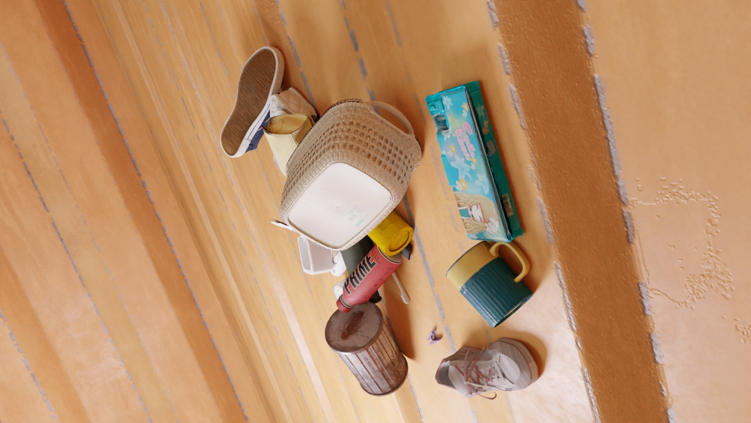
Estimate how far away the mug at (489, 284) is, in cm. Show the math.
Opposite edges: (469, 248), (521, 306)
Actual span ≈ 11.6 cm
Apparent span = √((521 − 469)² + (306 − 248)²) = 78 px
Focal length ≈ 540 px
Depth = focal length × actual span / apparent span = 540 × 11.6 / 78 = 80.3 cm
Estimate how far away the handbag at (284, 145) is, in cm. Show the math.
Opposite edges: (310, 115), (280, 170)
Actual span ≈ 12.6 cm
Apparent span = √((310 − 280)² + (170 − 115)²) = 63 px
Depth = focal length × actual span / apparent span = 540 × 12.6 / 63 = 108.0 cm
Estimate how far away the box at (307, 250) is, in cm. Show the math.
Opposite edges: (271, 223), (333, 261)
Actual span ≈ 17.5 cm
Apparent span = √((333 − 271)² + (261 − 223)²) = 73 px
Depth = focal length × actual span / apparent span = 540 × 17.5 / 73 = 129.5 cm
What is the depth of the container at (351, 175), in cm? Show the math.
Opposite edges: (393, 106), (306, 237)
Actual span ≈ 26.0 cm
Apparent span = √((393 − 306)² + (237 − 106)²) = 157 px
Depth = focal length × actual span / apparent span = 540 × 26.0 / 157 = 89.4 cm
